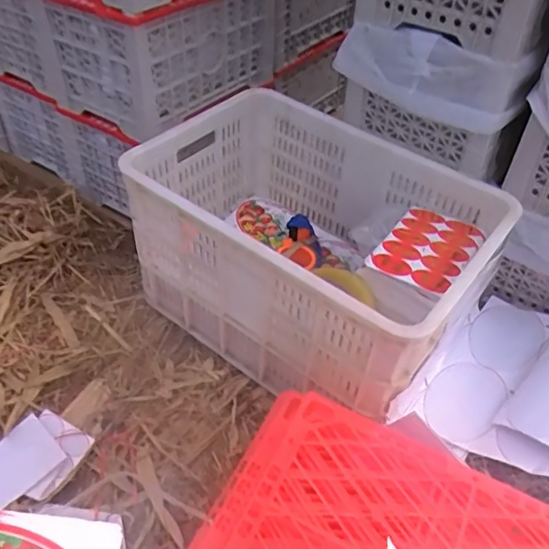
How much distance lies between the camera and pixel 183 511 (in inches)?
30.84

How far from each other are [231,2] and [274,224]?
0.444 m

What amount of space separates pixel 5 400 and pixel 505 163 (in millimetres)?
961

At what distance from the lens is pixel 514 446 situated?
2.519 ft

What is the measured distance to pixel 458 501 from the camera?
0.574m

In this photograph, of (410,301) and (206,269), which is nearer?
(410,301)

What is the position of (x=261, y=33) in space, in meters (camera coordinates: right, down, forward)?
(-0.029, -0.520, 1.158)

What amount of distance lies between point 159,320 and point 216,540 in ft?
1.601

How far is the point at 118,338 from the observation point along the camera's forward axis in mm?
983

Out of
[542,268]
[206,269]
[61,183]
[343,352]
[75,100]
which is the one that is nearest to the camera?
[343,352]

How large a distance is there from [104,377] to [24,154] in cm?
65.9

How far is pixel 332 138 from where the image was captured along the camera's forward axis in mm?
976

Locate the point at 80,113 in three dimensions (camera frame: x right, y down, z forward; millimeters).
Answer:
(-392, -325, 1082)

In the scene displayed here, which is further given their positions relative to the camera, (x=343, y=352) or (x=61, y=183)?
(x=61, y=183)

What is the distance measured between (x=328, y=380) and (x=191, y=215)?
311 millimetres

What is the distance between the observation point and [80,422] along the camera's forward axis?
881 mm

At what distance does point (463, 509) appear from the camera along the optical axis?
0.563 m

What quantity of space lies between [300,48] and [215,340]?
0.798m

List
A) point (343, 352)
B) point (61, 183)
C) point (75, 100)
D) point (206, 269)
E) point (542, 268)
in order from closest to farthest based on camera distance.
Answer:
1. point (343, 352)
2. point (206, 269)
3. point (542, 268)
4. point (75, 100)
5. point (61, 183)

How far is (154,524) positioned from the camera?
2.542 ft

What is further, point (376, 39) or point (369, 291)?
point (376, 39)

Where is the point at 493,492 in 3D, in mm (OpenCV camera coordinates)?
(237, 236, 583)

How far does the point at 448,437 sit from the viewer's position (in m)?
0.816
